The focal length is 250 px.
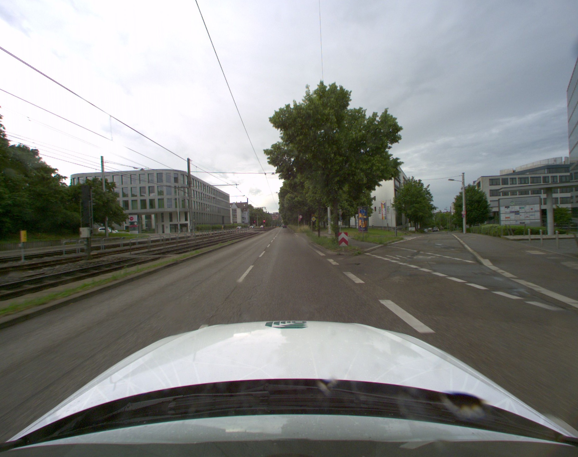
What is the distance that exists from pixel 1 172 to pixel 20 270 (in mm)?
29396

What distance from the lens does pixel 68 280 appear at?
8024mm

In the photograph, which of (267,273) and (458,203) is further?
(458,203)

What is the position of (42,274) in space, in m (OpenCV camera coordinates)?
(-9.51, 1.74, 9.49)

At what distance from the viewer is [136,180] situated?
68.6m

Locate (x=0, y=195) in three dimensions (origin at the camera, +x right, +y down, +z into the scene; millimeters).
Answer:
(-26631, -3007, 22585)

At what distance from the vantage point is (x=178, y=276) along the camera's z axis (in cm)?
781

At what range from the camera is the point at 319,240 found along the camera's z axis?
19201mm

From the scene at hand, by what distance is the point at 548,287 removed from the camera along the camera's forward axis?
6.14 meters

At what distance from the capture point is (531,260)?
31.6ft

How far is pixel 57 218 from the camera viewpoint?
2820 centimetres

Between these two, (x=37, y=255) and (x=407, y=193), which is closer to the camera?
(x=37, y=255)

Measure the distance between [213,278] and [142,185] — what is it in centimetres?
7348

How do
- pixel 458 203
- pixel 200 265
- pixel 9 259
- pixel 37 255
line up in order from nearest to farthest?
pixel 200 265, pixel 9 259, pixel 37 255, pixel 458 203

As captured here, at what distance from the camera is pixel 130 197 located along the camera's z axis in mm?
68776

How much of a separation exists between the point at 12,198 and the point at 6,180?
339 inches

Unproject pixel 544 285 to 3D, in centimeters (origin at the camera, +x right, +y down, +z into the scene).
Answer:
(617, 137, 631)

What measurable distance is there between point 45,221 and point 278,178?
28.9 metres

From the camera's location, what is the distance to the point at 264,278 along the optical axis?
724 centimetres

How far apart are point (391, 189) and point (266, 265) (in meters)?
68.1

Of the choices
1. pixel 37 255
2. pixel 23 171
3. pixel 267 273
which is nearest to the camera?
pixel 267 273

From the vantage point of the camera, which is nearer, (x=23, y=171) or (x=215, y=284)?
(x=215, y=284)

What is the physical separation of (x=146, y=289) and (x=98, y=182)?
3819 centimetres
